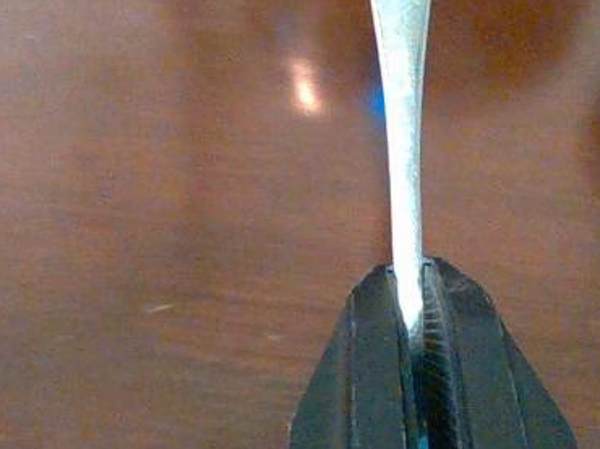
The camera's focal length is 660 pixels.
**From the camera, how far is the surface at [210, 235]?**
Looks like 173 mm.

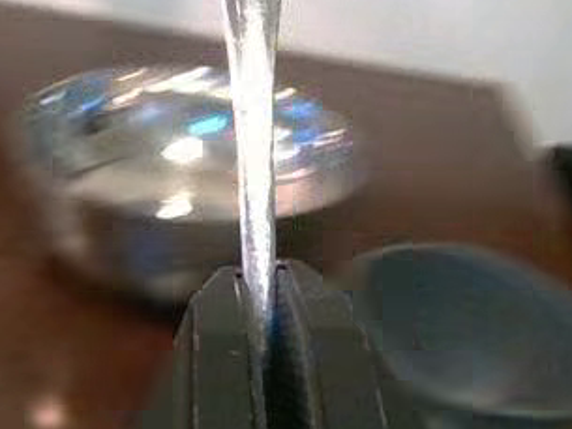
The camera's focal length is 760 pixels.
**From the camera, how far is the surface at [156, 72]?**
Looks like 394 mm.

